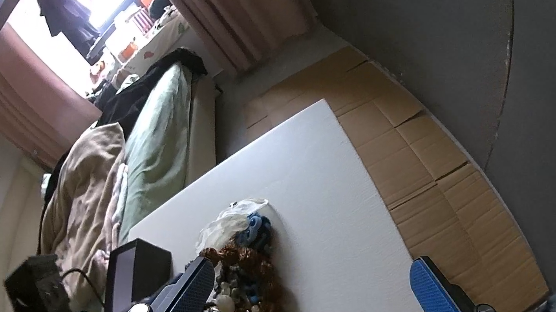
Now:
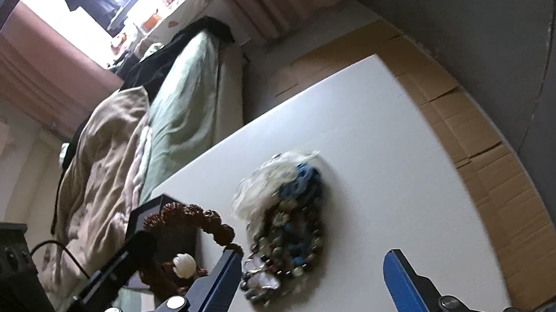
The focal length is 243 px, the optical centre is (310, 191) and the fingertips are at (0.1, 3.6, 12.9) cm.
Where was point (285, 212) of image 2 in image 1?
[240, 257]
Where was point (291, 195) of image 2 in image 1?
[245, 242]
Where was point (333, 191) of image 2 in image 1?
[281, 237]
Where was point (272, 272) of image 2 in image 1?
[232, 310]
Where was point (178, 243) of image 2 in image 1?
[151, 283]
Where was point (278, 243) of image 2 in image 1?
[235, 285]
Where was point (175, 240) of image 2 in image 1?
[149, 281]
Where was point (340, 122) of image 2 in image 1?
[289, 171]
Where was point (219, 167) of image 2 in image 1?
[186, 212]
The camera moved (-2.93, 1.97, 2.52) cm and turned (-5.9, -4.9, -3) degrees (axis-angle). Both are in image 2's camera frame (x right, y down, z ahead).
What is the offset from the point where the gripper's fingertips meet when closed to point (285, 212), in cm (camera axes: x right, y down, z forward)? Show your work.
In image 1: (240, 257)
Lens distortion: too large to triangulate
Depth: about 20.7 cm
Right of the camera = (x - centre x) * depth / focal length = (285 - 310) * 20.7 / 243 = -2.1 cm
Down from the camera = (y - centre y) * depth / focal length = (212 - 191) * 20.7 / 243 = 1.8 cm
From the fingertips = (right, down, depth) - fingertips = (-2.1, 1.8, 20.7) - (0.1, 3.6, 12.9) = (-2.2, -1.8, 7.8) cm
Would the fingertips close on that exact spot? no
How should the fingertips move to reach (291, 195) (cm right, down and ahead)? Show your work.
In image 1: (245, 242)
Lens distortion: too large to triangulate
Depth: about 20.8 cm
Right of the camera = (x - centre x) * depth / focal length = (291 - 310) * 20.8 / 243 = -1.6 cm
Down from the camera = (y - centre y) * depth / focal length = (195 - 191) * 20.8 / 243 = 0.3 cm
From the fingertips = (right, down, depth) - fingertips = (-1.6, 0.3, 20.8) - (0.1, 3.6, 12.9) = (-1.7, -3.3, 7.9) cm
Would the fingertips close on that exact spot? no
